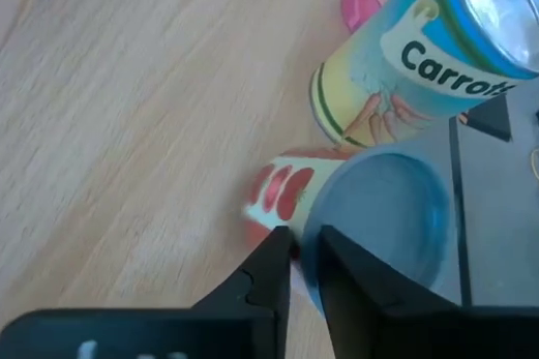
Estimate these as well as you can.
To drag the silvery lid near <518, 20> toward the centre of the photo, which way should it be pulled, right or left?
left
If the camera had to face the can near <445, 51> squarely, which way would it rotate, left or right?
right
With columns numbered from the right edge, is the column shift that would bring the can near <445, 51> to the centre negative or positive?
positive
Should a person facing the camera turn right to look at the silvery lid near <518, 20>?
no
